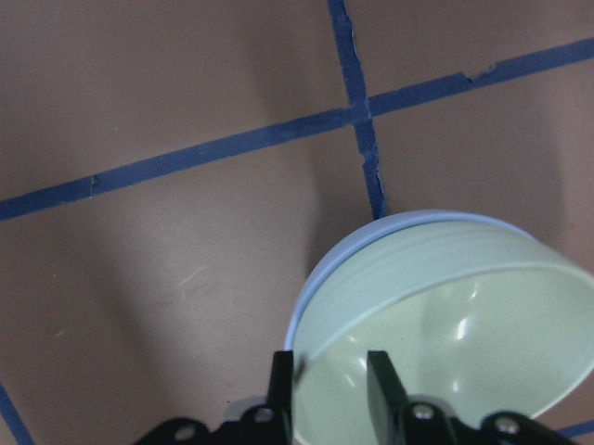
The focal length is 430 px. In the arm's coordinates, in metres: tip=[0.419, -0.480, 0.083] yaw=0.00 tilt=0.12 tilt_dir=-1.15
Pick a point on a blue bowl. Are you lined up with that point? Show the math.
Blue bowl: pixel (334, 257)
Where the gripper would land: (312, 292)
Offset right in the image ≈ 0.006 m
Offset up in the image ≈ 0.036 m
Image right, in the arm's axes = (cos(yaw), sin(yaw)) = (cos(0.00), sin(0.00)) = (1.000, 0.000)
Image up, in the arm's axes = (-sin(yaw), cos(yaw)) = (0.000, 1.000)
Move = offset right × image right + offset up × image up = 0.006 × (1.000, 0.000) + 0.036 × (0.000, 1.000) = (0.006, 0.036) m
New position = tip + move = (0.419, -0.480) + (0.006, 0.036) = (0.425, -0.444) m
Distance to move = √(0.006² + 0.036²) = 0.036 m
Lined up (within 0.02 m)? 0.036 ≥ 0.02, so no
